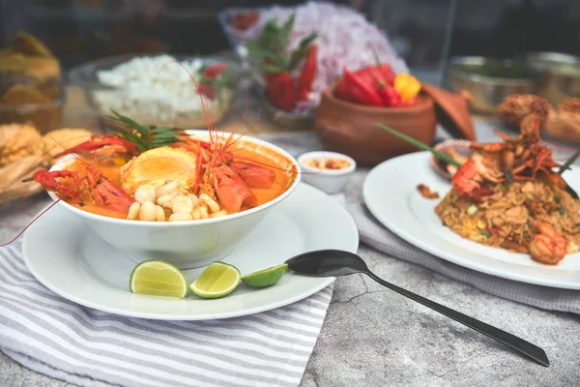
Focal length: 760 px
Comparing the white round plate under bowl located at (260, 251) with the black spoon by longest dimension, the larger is the white round plate under bowl.
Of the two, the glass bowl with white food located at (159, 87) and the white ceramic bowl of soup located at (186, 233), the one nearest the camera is the white ceramic bowl of soup.
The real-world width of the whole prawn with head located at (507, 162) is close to 4.8 centimeters.
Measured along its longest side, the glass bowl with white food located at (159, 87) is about 19.9 centimeters.
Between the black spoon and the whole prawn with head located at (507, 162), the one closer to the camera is the black spoon.
